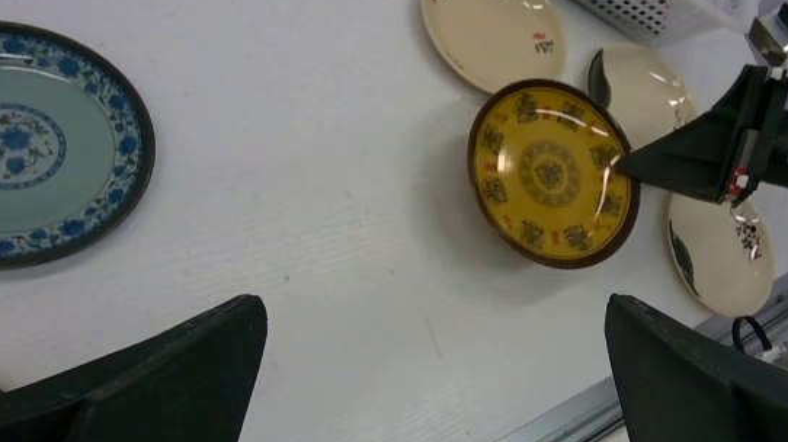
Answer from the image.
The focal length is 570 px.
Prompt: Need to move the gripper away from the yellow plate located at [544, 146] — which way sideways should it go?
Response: left

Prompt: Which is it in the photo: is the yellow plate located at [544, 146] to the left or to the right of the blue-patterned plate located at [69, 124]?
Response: right

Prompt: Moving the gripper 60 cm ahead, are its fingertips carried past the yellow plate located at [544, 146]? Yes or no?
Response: Yes.

